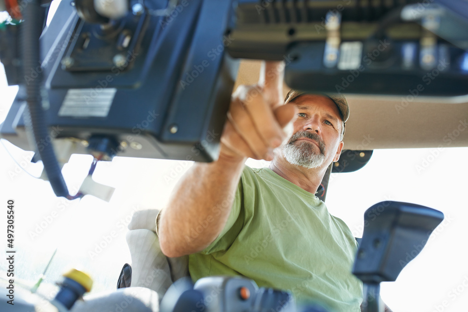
Input: What depth does the camera see the white sticker label seen at (87, 102) at, in millimetres? No need to be exact.
Output: 862
Input: The white sticker label seen at (87, 102) — real length, in millimetres? No need to be exact.
Output: 85
